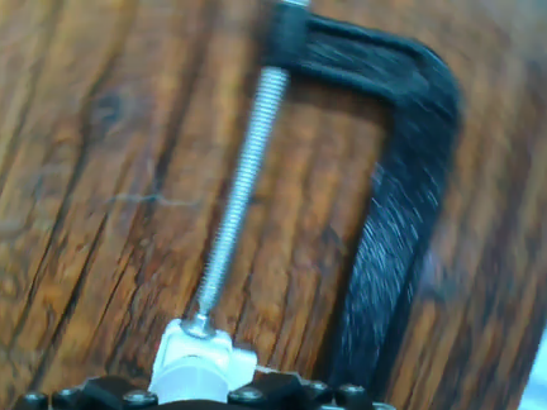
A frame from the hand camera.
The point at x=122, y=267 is 0.000 metres above the work surface.
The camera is 0.374 metres above the work surface.
